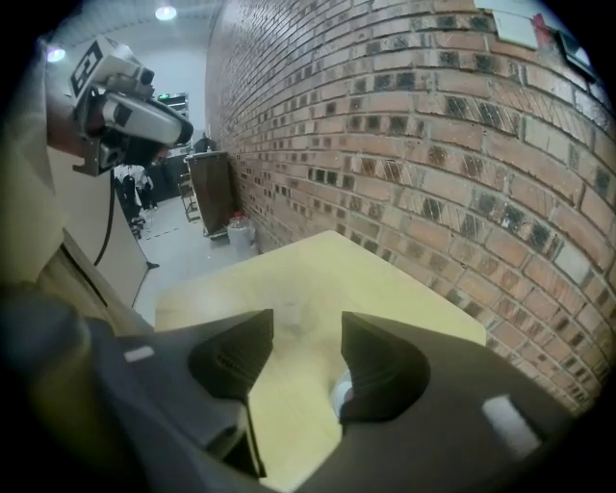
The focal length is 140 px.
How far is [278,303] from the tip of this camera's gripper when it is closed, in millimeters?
212

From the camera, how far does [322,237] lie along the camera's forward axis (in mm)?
529

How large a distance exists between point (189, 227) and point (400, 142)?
2888 mm

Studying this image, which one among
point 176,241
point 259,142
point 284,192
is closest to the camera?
point 284,192

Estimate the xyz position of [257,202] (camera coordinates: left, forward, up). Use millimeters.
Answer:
(428, 1185, 320)

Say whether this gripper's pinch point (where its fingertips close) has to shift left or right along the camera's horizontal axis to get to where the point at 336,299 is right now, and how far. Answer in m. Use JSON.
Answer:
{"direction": "right", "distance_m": 0.071}

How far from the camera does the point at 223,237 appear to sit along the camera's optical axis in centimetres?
175.9

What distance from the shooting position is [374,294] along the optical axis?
32.2 cm

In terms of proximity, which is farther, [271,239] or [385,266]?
[271,239]

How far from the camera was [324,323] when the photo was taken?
10.34 inches

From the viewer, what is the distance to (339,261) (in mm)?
422

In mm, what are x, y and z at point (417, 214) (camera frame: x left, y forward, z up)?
(-276, 314, 65)

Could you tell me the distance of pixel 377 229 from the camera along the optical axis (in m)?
0.420

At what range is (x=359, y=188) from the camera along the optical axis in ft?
1.392

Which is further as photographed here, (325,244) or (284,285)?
(325,244)

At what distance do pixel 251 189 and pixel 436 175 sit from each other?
1281 millimetres

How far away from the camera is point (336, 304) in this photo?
299 millimetres

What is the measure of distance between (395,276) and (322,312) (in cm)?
23.7

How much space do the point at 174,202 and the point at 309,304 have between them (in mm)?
4996

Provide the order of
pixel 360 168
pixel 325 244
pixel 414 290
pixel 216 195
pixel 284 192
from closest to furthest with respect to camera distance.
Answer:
pixel 414 290, pixel 360 168, pixel 325 244, pixel 284 192, pixel 216 195

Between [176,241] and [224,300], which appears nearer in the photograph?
[224,300]

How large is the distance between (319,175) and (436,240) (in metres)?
0.449

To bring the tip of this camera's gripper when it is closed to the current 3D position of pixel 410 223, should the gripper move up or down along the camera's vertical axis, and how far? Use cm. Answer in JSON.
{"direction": "up", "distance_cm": 9.6}

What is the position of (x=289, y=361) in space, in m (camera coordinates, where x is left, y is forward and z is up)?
(0.031, 0.199, -0.201)

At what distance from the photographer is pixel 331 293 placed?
1.064ft

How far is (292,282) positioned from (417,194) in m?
0.377

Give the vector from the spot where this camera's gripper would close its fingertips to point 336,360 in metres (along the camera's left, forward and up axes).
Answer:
(-0.055, 0.095, -0.150)
